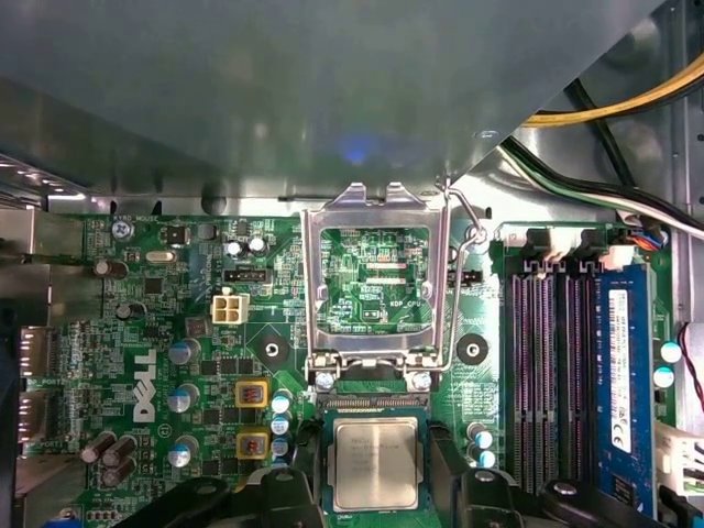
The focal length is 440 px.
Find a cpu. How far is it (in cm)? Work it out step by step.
Location: (376, 463)
Edges: (327, 465), (421, 462)
Apparent size = sqrt((421 - 327)^2 + (465 - 462)^2) = 94 px
Actual size: about 3.3 cm
Distance = focal length * actual size / apparent size = 440 * 3.3 / 94 = 15.4 cm
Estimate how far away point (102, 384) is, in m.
0.158
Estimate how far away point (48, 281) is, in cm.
13.0
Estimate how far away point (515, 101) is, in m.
0.082
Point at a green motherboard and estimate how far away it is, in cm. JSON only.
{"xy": [166, 364], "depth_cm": 15.9}
